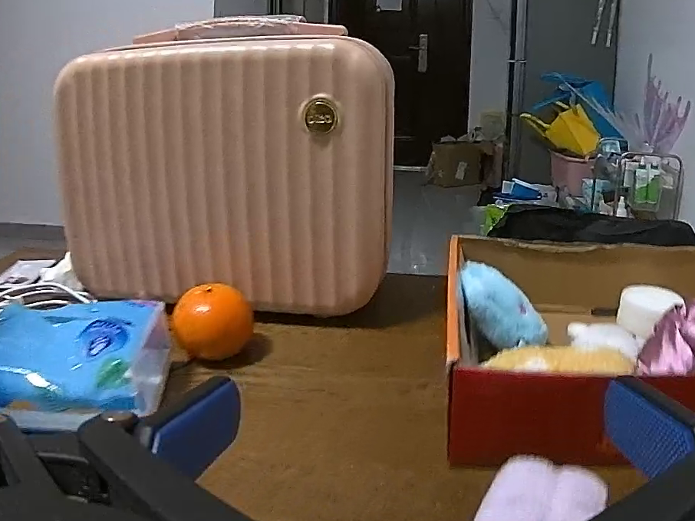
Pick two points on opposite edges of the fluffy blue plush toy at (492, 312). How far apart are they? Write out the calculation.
Physical size ≈ 4.0 cm
Endpoints: (476, 325), (521, 291)
Size in pixels = sqrt((521 - 476)^2 + (325 - 291)^2) = 56 px
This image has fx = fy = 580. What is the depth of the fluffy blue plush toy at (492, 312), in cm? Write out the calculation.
Depth = focal length * physical size / size in pixels = 580 * 4.0 / 56 = 41.4 cm
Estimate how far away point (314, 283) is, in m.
0.462
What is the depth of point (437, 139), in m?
4.772
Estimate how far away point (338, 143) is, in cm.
42.5
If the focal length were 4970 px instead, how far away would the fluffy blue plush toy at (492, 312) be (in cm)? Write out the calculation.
Depth = focal length * physical size / size in pixels = 4970 * 4.0 / 56 = 355.0 cm
